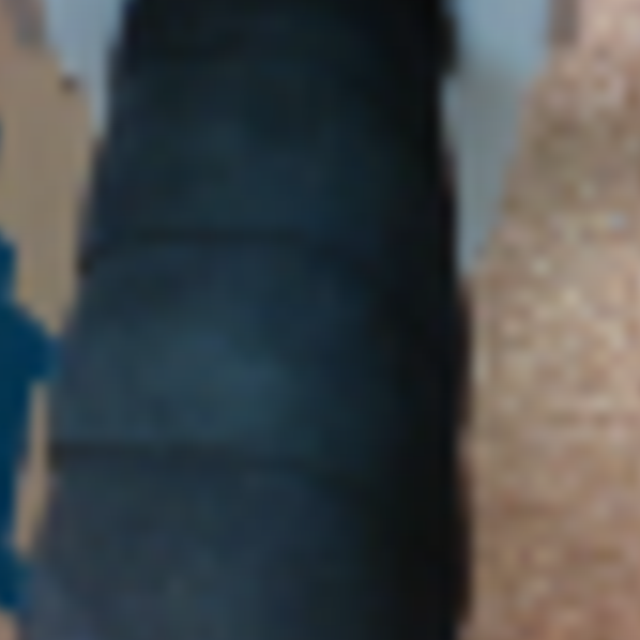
Input: From this vantage point, how far off is the spot at pixel [266, 38]? Use mm. Digits only.
Output: 144
Input: How far back from the lens is the spot at pixel [236, 266]? Use mm. Digits only.
Output: 131
Input: Would you say the spot at pixel [556, 510] is behind the spot at pixel [114, 556], depth-wise, from the camera's view?
Output: yes
Input: Not the pixel distance, the real one: how far is the spot at pixel [114, 556] from the spot at pixel [297, 144]? Use mm. Digits only.
Output: 39
